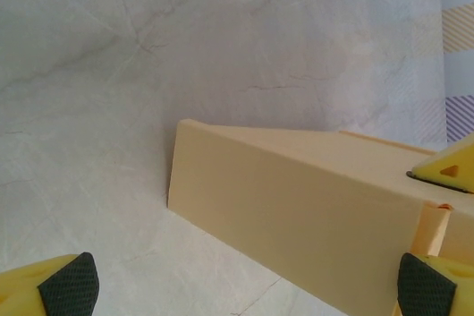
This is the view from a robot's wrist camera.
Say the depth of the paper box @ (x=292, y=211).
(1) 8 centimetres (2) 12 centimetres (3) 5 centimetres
2
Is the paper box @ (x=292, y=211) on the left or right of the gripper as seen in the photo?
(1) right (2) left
1
